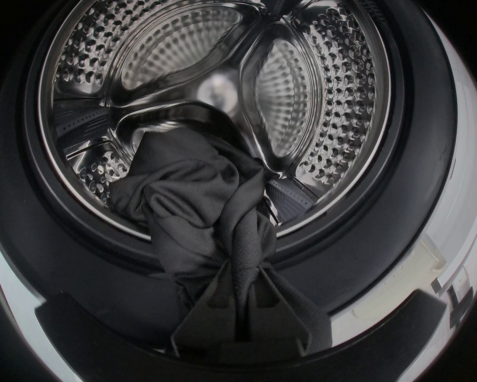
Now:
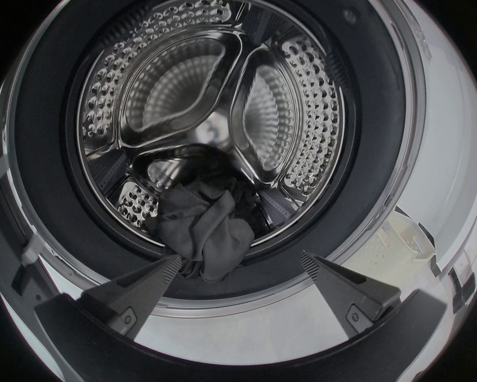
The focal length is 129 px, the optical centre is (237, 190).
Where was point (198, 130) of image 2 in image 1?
[200, 88]
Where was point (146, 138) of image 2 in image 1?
[137, 96]
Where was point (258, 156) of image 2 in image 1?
[268, 136]
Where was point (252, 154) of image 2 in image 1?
[261, 132]
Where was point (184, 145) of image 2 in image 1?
[181, 103]
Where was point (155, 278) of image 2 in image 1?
on the gripper
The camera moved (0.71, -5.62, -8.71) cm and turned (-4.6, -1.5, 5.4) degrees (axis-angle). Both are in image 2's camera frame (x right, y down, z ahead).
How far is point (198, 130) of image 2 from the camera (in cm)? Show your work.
In image 1: (200, 88)
Lens distortion: too large to triangulate
Depth ≈ 25.7 cm
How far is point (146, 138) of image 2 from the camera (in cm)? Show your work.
In image 1: (137, 96)
Lens distortion: too large to triangulate
Depth ≈ 26.2 cm
